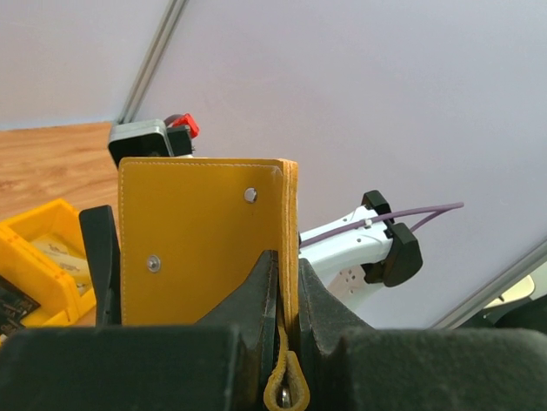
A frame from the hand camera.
- Tell me the distance from the viewpoint to the spot at pixel (371, 320). A rough figure will do. Don't use digits.
- thirty-nine inches
- The spot at pixel (318, 262) further away than the spot at pixel (405, 320)? Answer yes or no.
- no
- What distance is the spot at pixel (227, 104) from the camera at? A rough figure will do. Don't use digits.
- thirty-nine inches
- Please identify which of the spot at pixel (239, 239) and the spot at pixel (53, 78) is nearest the camera.
- the spot at pixel (239, 239)
- How far off is the spot at pixel (28, 94) from whoever took this picture? A rough figure will do. Don't use digits.
- thirty-two inches
- What is the Euclidean distance between the spot at pixel (227, 104) and the spot at pixel (371, 320)? A rough figure will do. Don't use digits.
- twenty-seven inches
